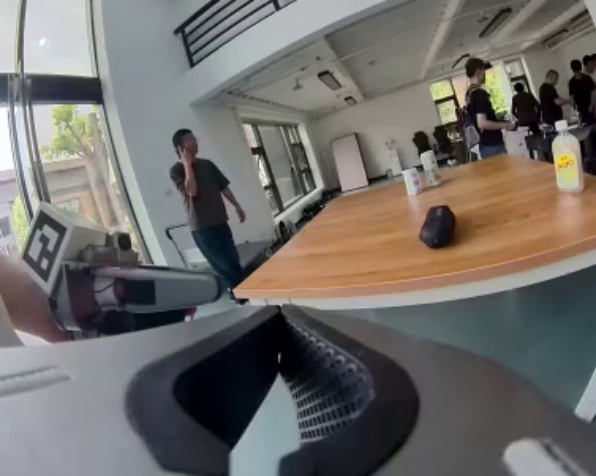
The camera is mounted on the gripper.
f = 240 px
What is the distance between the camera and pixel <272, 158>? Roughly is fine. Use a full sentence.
The z-distance from the camera to pixel <272, 158> is 4.9 m.
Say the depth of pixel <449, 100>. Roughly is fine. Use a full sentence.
The distance between the lens and pixel <449, 100> is 5.0 m.
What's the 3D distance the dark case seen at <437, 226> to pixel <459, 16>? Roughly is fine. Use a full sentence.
distance from the dark case seen at <437, 226> to pixel <459, 16> is roughly 3.9 m
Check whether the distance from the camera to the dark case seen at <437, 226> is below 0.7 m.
yes
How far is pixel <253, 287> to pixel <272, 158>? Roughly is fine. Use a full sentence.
Measured point to point, pixel <253, 287> and pixel <272, 158> are 4.7 m apart.
